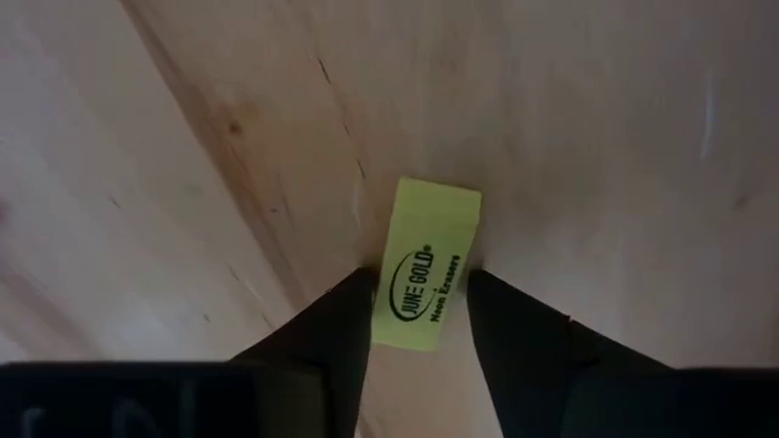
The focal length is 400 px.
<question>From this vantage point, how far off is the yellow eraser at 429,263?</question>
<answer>Approximately 10.1 cm.</answer>
